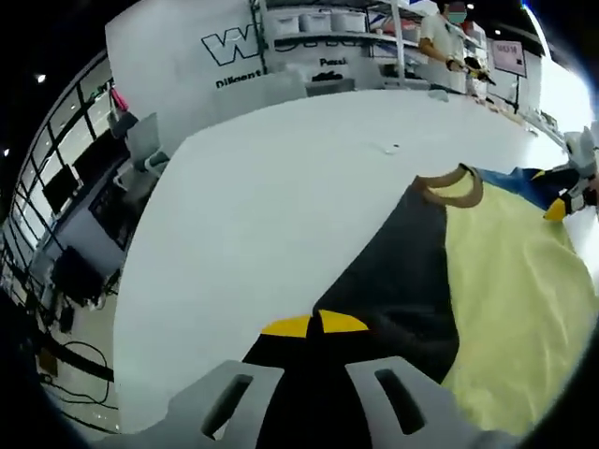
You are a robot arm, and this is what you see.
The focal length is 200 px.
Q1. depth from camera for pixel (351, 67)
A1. Approximately 138.0 cm

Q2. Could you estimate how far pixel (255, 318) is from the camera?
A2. Approximately 14.3 cm

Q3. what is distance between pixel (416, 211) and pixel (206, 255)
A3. Approximately 22.9 cm

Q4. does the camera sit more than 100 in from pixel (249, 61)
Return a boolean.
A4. False

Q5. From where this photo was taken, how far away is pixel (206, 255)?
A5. Approximately 19.7 cm

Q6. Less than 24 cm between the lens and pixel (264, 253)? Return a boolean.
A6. True

